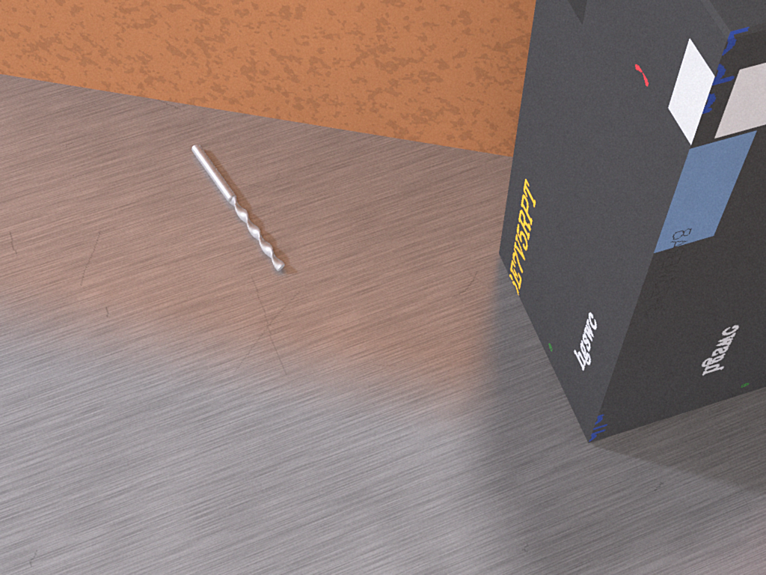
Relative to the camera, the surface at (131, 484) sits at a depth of 31.0 cm.
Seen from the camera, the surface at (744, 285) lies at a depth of 26.7 cm.
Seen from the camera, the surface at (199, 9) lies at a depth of 34.4 cm.
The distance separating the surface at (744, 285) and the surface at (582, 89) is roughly 5.9 cm.
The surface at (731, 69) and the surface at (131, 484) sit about 19.1 cm from each other.
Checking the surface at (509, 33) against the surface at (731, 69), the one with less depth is the surface at (731, 69).
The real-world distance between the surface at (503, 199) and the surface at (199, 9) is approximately 10.7 cm.
